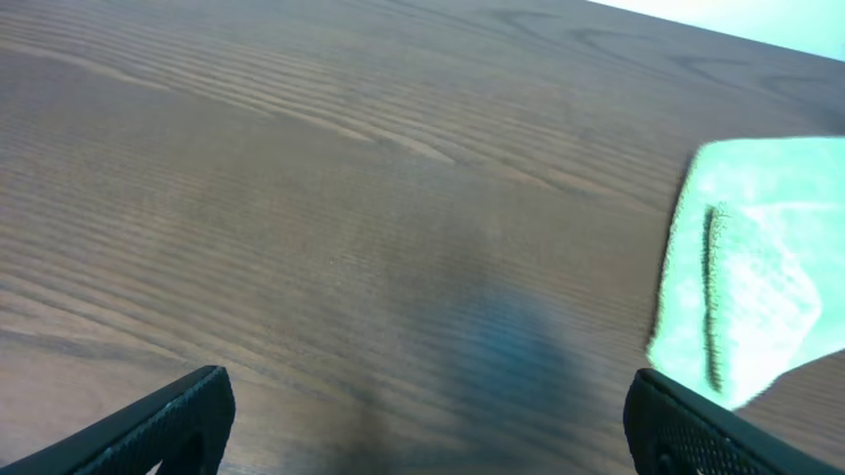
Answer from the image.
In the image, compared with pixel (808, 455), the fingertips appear higher.
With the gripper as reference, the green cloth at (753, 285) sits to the right.
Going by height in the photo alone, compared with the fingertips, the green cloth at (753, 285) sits higher.
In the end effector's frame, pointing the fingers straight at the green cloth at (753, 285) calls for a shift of 8.3 inches to the right and 3.0 inches down.
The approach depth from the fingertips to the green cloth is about 6.4 inches.
